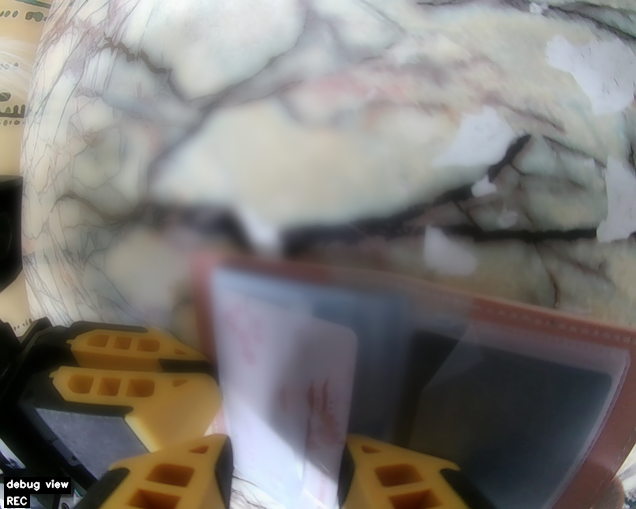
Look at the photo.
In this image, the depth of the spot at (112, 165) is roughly 6.9 inches.
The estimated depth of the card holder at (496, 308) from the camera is 2.8 inches.
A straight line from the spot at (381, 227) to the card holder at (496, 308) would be 1.6 inches long.
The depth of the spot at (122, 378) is 4.3 inches.
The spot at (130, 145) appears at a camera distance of 6.3 inches.
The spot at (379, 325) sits 3.4 inches from the camera.
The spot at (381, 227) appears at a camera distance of 3.7 inches.
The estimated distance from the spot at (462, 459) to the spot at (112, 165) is 8.7 inches.
